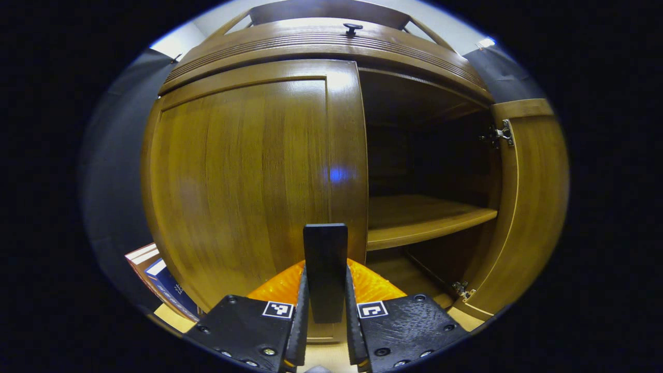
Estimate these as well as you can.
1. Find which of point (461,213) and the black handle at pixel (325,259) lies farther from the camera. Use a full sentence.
Between the black handle at pixel (325,259) and point (461,213), the one that lies farther from the camera is point (461,213).
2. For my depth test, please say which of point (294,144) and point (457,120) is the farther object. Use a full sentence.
Seen from the camera, of point (294,144) and point (457,120) the further one is point (457,120).
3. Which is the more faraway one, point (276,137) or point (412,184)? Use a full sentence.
Given point (276,137) and point (412,184), the farther one from the lens is point (412,184).
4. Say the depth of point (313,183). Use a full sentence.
From where the picture was taken, point (313,183) is about 13.0 centimetres away.
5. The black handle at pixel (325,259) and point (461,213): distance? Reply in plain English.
Straight-line distance, the black handle at pixel (325,259) to point (461,213): 22.8 centimetres.
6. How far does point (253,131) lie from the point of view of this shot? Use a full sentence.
The distance between the lens and point (253,131) is 12.0 centimetres.
